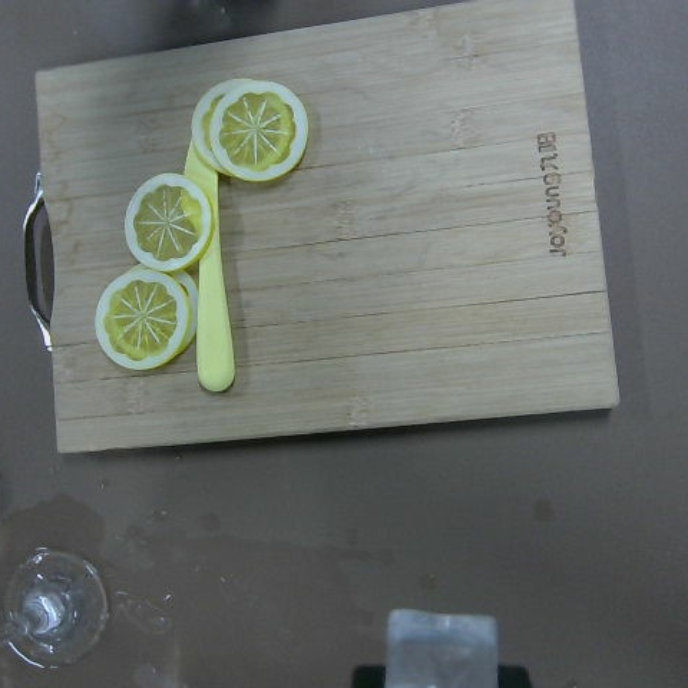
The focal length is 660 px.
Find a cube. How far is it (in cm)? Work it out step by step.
Position in the image: (442, 647)
Opposite edges: (387, 648), (498, 648)
Size in pixels = 498 - 387 = 111 px
Actual size ≈ 2.5 cm
Depth = focal length × actual size / size in pixels = 660 × 2.5 / 111 = 14.9 cm
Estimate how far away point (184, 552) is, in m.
0.40
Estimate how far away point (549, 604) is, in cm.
37.4
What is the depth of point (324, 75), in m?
0.39
